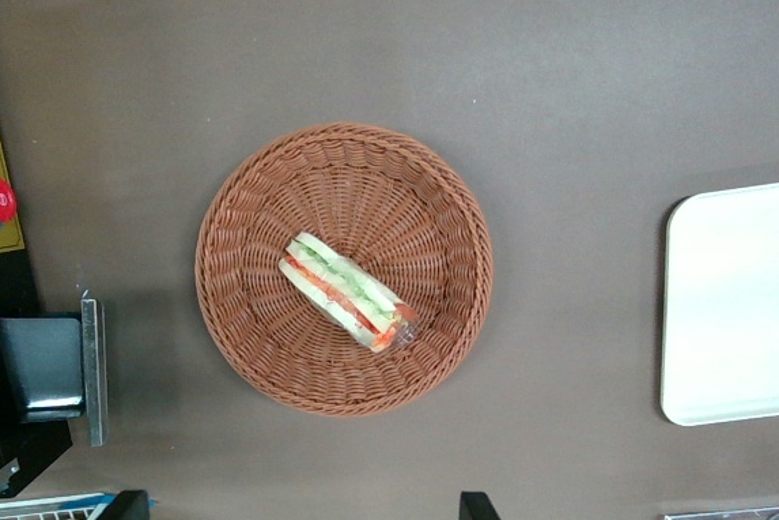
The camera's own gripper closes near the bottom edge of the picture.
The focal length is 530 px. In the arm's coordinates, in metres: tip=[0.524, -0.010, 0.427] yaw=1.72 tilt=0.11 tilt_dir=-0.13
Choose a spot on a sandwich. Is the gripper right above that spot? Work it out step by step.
Sandwich: pixel (348, 290)
Going straight down, the gripper lands at: (342, 292)
Offset right in the image ≈ 0.006 m
Offset up in the image ≈ 0.002 m
Image right, in the arm's axes = (cos(yaw), sin(yaw)) = (cos(1.72), sin(1.72)) = (-0.149, 0.989)
Image up, in the arm's axes = (-sin(yaw), cos(yaw)) = (-0.989, -0.149)
Move = offset right × image right + offset up × image up = 0.006 × (-0.149, 0.989) + 0.002 × (-0.989, -0.149) = (-0.003, 0.006) m
Target = tip + move = (0.524, -0.010) + (-0.003, 0.006) = (0.521, -0.004) m
Distance to move = √((-0.003)² + 0.006²) = 0.007 m
Lined up (within 0.02 m)? 0.007 < 0.02, so yes
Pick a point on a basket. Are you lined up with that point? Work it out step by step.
Basket: pixel (249, 336)
Going straight down, the gripper lands at: (342, 292)
Offset right in the image ≈ -0.102 m
Offset up in the image ≈ -0.061 m
Image right, in the arm's axes = (cos(yaw), sin(yaw)) = (cos(1.72), sin(1.72)) = (-0.149, 0.989)
Image up, in the arm's axes = (-sin(yaw), cos(yaw)) = (-0.989, -0.149)
Move = offset right × image right + offset up × image up = -0.102 × (-0.149, 0.989) + (-0.061) × (-0.989, -0.149) = (0.076, -0.092) m
Target = tip + move = (0.524, -0.010) + (0.076, -0.092) = (0.600, -0.102) m
Distance to move = √(0.076² + (-0.092)²) = 0.119 m
Lined up (within 0.02 m)? 0.119 ≥ 0.02, so no
